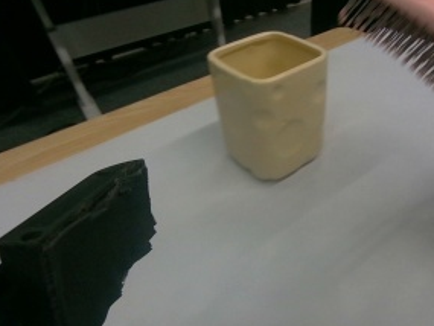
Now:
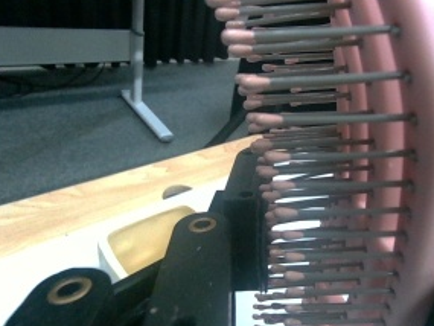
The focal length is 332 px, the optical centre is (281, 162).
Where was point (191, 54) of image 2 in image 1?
[265, 5]
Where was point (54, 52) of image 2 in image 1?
[147, 27]
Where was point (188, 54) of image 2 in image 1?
[262, 6]
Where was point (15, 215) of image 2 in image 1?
[148, 106]
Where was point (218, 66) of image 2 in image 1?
[292, 11]
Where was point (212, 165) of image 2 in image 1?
hidden
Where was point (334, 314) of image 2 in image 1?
moved
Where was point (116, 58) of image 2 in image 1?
[198, 20]
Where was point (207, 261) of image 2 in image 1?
on the gripper
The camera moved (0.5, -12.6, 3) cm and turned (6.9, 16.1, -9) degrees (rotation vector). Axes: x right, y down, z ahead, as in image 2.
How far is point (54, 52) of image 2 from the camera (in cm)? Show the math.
Match in image 1: (147, 27)
Lens distortion: small
Corrected for the turn = (147, 27) rotated by (-6.9, -16.1, 9) degrees = (56, 25)
Shift in y = 25 − 52 = -27 px
Pixels from centre = 25 − 162 = -137 px
Depth = (focal length × move down − pixels from centre × move ahead) / shift = (332 × (-12.6) − (-137) × 3) / (-27) = (-4183.2 − (-411)) / (-27) = -3772.2 / (-27) = 139.7 cm
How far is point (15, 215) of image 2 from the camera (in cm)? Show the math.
Match in image 1: (148, 106)
Lens distortion: small
Corrected for the turn = (148, 106) rotated by (-6.9, -16.1, 9) degrees = (36, 110)
Shift in y = 110 − 215 = -105 px
Pixels from centre = 110 − 162 = -52 px
Depth = (focal length × move down − pixels from centre × move ahead) / shift = (332 × (-12.6) − (-52) × 3) / (-105) = (-4183.2 − (-156)) / (-105) = -4027.2 / (-105) = 38.4 cm
